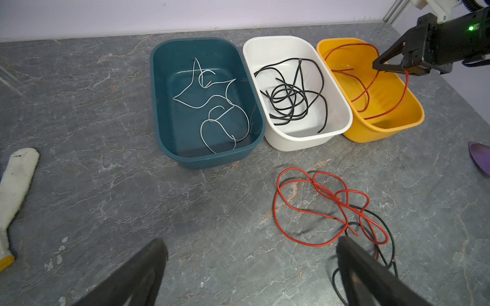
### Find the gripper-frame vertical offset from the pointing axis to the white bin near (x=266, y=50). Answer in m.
0.103 m up.

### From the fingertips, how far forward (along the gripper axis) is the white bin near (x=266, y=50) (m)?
0.385 m.

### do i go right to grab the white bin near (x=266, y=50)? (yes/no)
Yes.

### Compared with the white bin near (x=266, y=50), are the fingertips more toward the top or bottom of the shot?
Bottom.

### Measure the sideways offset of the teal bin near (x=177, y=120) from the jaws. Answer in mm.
128 mm to the left.

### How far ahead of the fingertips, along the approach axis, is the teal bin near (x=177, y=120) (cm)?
25.3 cm.

